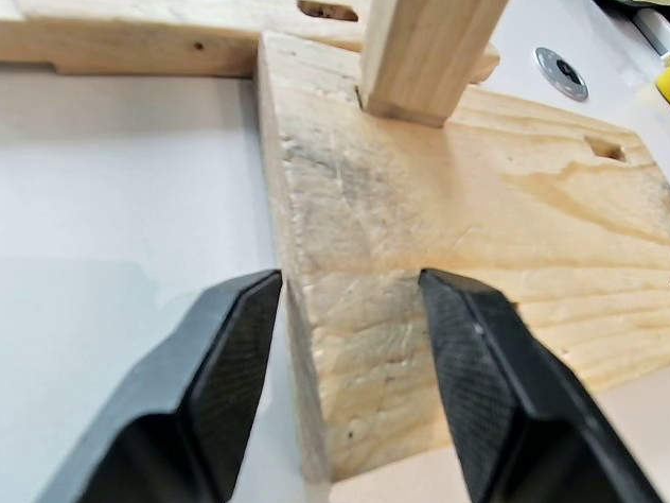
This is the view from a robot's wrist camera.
Pixel (339,64) is at a depth of 136 millimeters.
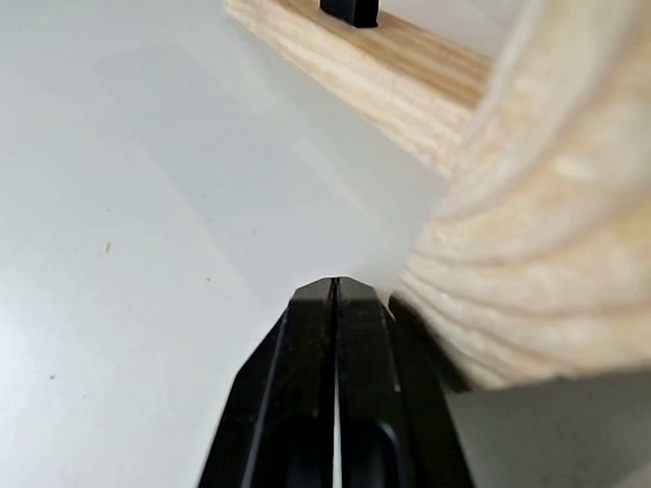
Pixel (95,356) is at a depth of 93 millimeters.
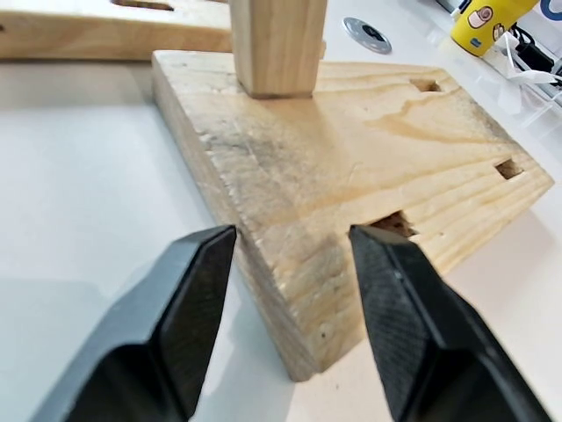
Pixel (35,260) is at a depth of 87 millimeters.
